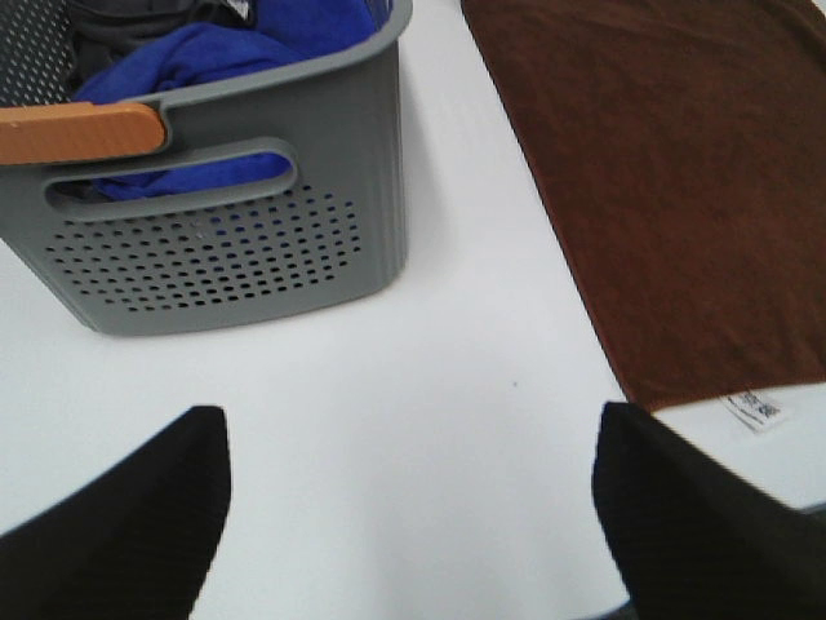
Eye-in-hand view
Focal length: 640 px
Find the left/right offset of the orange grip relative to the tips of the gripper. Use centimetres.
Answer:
left: 14.3
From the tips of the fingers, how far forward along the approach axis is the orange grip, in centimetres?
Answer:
17.6
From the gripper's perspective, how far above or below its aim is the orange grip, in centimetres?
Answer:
up: 3.5
